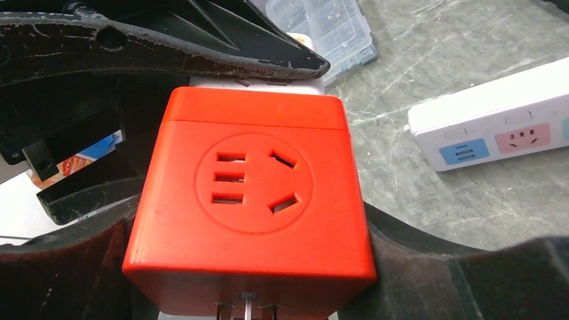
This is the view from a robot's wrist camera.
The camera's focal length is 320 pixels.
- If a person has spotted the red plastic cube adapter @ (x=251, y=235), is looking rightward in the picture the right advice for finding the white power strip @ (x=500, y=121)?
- Yes
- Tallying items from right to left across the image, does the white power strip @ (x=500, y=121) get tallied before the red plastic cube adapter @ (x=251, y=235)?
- Yes
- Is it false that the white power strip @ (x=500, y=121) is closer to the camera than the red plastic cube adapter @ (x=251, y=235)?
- Yes
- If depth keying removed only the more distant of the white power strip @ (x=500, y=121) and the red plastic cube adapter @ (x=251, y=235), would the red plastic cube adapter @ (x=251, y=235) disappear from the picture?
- No
